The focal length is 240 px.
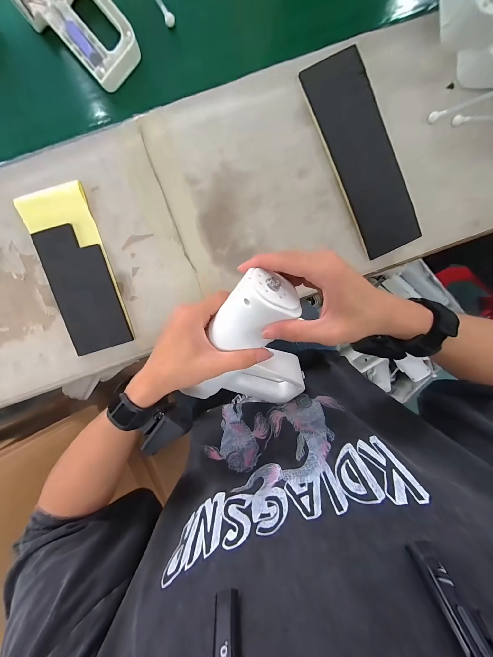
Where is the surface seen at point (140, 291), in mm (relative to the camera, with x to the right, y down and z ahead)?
(-173, -61, 397)

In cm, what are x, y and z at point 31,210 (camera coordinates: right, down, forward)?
(-32.3, -17.6, 36.5)

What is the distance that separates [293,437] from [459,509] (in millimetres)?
161

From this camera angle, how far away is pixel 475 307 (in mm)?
1111

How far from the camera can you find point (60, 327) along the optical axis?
1.289 feet

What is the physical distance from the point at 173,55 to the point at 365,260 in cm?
44.9

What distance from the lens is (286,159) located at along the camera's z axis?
0.381 m

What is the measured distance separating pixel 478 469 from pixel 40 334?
1.905ft

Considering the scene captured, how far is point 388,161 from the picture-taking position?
381 millimetres

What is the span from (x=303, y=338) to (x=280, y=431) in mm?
167

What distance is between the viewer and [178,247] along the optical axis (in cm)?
39.1

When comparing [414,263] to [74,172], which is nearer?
[74,172]

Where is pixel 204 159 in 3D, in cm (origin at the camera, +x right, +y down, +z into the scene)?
(-6.4, -25.9, 37.4)

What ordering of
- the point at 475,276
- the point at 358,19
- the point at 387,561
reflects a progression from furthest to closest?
the point at 475,276, the point at 358,19, the point at 387,561

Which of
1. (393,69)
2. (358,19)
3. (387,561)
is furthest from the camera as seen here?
(358,19)

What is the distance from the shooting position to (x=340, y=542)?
185mm

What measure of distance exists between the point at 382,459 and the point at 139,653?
234 millimetres

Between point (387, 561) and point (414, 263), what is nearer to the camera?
point (387, 561)

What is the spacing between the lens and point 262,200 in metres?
0.394

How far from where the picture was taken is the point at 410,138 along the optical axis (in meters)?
0.383

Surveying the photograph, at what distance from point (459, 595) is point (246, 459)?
219mm

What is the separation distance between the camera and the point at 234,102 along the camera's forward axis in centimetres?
35.7

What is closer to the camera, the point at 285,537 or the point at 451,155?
the point at 285,537
